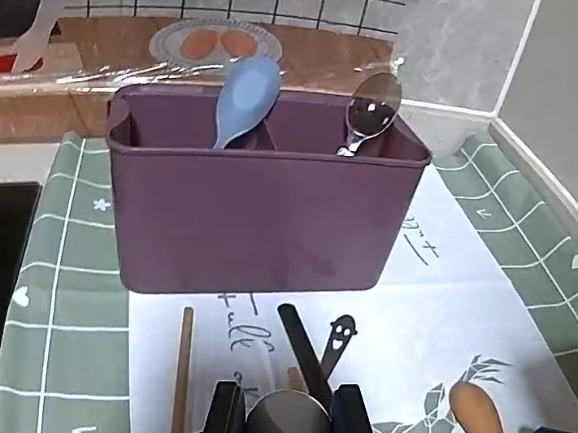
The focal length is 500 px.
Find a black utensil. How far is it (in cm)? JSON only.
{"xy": [305, 352], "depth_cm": 30.6}
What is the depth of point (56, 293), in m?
0.297
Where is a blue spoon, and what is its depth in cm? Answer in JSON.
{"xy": [246, 100], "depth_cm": 30.5}
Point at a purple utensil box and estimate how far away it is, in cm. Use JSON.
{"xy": [267, 197], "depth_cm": 28.1}
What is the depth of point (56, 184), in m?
0.364
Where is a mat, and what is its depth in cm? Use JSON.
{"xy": [55, 360], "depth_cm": 26.5}
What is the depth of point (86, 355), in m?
0.273
